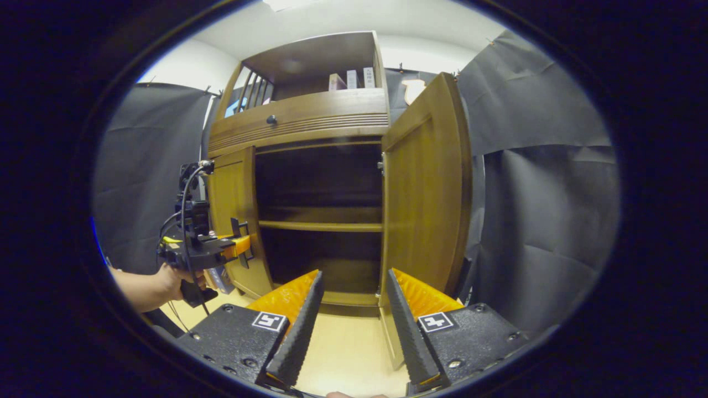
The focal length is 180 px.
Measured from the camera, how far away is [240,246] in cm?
28.3

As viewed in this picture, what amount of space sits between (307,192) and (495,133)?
2.919 ft

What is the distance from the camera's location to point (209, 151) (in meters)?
0.403

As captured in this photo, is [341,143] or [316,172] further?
[316,172]

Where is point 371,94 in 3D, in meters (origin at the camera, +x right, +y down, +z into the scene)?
(0.034, -0.284, 0.348)

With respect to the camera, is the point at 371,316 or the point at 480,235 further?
the point at 480,235

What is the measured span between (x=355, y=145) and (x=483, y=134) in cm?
74.1

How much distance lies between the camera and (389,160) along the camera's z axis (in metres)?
0.308

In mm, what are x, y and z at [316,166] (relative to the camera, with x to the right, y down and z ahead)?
(-167, -160, 696)

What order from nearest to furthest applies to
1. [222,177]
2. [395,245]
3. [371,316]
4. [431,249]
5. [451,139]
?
[451,139], [431,249], [395,245], [222,177], [371,316]

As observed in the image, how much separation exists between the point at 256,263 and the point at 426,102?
1.465 feet

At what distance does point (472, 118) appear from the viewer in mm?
755

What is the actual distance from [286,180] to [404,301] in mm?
722

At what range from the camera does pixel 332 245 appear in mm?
755

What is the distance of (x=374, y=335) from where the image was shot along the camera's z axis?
1.259ft

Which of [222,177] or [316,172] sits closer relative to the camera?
[222,177]

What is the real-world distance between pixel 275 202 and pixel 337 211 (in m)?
0.325

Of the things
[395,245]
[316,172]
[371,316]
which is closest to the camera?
[395,245]

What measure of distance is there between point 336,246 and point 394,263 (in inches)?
19.92

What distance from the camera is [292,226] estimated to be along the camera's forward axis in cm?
41.7

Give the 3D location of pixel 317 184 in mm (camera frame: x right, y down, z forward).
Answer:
(-160, -76, 705)

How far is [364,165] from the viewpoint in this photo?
2.235 feet

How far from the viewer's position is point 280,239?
763 millimetres
